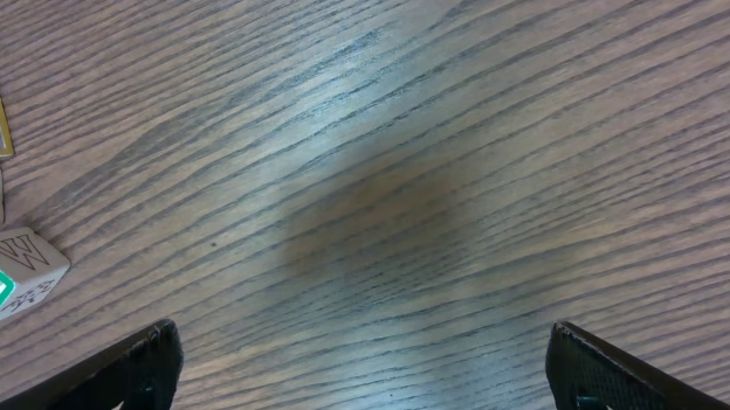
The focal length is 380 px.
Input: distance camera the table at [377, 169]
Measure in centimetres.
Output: It's 18 cm away.
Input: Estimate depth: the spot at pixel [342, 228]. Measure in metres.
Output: Roughly 0.19 m from the viewpoint.
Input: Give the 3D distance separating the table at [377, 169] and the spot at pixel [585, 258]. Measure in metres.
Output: About 0.11 m apart.
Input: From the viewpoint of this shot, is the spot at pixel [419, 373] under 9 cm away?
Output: No
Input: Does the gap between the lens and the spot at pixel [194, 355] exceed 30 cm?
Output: No
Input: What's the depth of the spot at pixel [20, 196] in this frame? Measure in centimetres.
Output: 19 cm or so.
